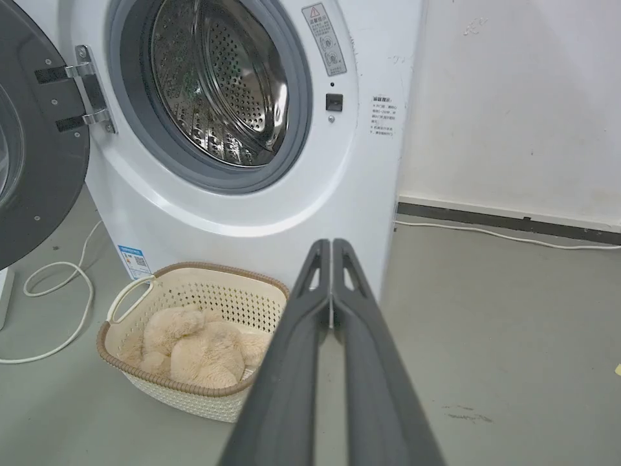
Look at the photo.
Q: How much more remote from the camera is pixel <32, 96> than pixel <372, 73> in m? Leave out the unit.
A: 0.098
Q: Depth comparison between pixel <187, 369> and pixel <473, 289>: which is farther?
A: pixel <473, 289>
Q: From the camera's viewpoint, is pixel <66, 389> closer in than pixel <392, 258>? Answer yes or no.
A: yes
